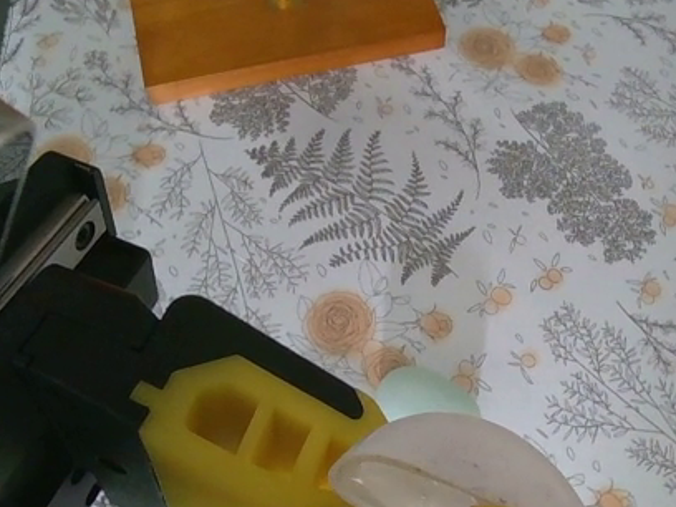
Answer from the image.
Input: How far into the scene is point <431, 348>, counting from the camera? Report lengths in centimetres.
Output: 37.6 cm
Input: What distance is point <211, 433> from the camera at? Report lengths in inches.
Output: 4.3 in
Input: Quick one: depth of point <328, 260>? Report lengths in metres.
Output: 0.405 m
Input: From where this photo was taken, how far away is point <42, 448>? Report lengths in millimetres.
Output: 119 mm
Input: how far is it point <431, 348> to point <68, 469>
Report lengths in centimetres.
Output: 26.7 cm
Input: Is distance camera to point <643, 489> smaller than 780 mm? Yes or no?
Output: yes
